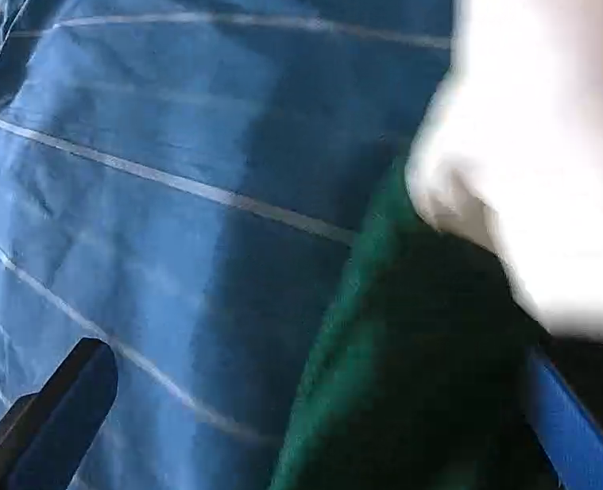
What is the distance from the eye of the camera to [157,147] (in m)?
0.169

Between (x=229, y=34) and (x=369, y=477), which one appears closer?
(x=369, y=477)

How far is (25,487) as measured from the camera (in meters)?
0.066

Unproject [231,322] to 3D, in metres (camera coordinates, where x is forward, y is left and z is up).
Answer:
(0.143, 0.021, -0.023)

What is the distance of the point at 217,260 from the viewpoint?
0.148 metres

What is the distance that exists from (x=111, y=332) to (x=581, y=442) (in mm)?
151

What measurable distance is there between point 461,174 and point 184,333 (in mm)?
97

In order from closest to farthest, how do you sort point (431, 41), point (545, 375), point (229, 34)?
1. point (545, 375)
2. point (431, 41)
3. point (229, 34)

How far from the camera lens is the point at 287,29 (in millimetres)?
150

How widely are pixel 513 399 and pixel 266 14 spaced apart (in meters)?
0.143

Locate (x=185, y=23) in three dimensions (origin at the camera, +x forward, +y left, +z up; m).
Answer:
(0.174, 0.047, 0.087)

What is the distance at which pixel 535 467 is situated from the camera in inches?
3.95

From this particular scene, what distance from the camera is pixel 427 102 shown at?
12.5 cm

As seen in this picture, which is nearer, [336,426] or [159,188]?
[336,426]

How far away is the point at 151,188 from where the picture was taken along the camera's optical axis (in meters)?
0.167

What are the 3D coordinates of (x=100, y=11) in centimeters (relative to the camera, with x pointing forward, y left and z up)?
(20.5, 10.1, 11.3)

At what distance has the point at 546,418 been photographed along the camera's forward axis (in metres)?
0.087

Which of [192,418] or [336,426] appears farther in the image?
[192,418]

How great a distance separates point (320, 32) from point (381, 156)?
1.91 inches

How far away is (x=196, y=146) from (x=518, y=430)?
0.132 metres

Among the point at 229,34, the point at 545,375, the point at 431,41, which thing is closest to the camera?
the point at 545,375

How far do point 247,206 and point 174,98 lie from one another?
57 mm

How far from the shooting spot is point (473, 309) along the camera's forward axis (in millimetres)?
107
